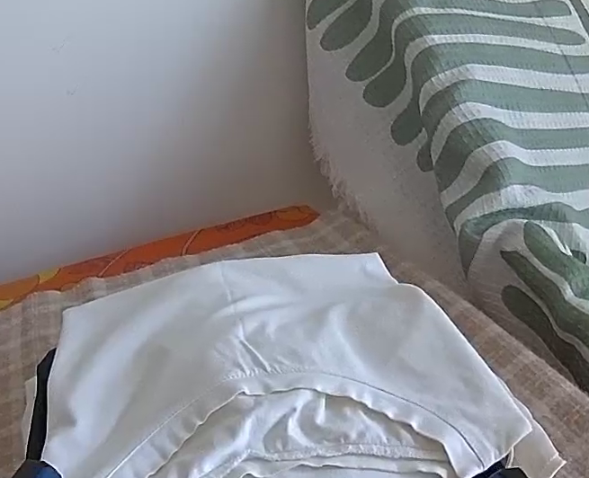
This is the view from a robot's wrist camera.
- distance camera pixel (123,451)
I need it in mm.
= 234
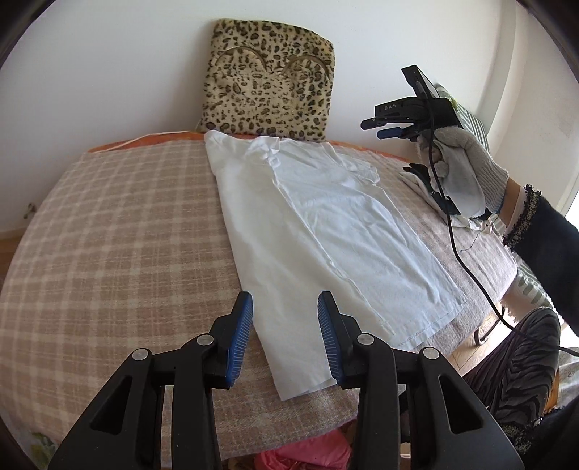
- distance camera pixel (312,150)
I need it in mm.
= 517
